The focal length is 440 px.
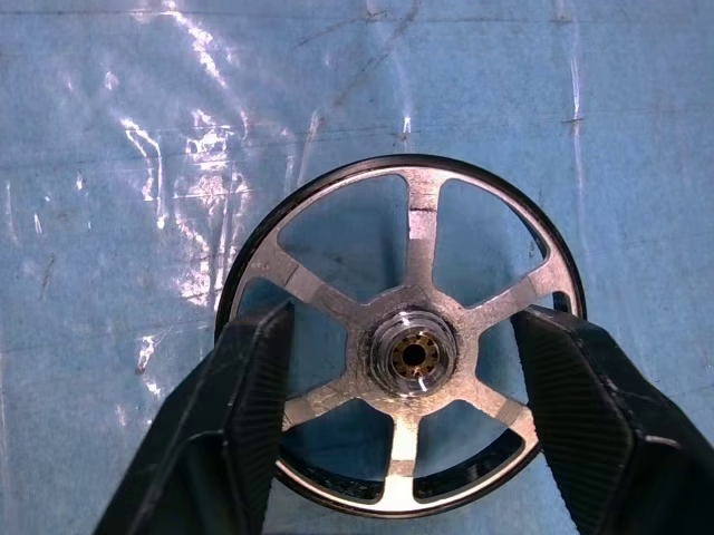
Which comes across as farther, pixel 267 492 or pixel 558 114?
pixel 558 114

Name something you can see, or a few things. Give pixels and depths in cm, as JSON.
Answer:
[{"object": "spoked rotor", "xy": [407, 347], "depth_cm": 9.5}]

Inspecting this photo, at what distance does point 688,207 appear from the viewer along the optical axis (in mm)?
151

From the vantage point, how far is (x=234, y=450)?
62 mm

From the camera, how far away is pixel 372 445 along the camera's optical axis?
112mm

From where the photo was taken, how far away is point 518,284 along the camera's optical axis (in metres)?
0.099

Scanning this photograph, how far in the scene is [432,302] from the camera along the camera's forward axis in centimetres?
9.7

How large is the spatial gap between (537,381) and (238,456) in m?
0.060

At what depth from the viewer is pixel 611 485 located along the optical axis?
0.065 m

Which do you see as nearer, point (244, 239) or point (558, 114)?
point (244, 239)

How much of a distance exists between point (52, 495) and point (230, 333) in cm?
6.6

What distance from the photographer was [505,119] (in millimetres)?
137

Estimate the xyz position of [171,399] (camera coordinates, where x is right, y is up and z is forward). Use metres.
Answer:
(-0.028, -0.020, 0.067)

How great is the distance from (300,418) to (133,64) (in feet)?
0.332

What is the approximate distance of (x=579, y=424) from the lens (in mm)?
74

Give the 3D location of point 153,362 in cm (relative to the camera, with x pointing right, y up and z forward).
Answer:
(-4.9, -2.3, 10.8)

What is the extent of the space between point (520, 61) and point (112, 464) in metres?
0.163
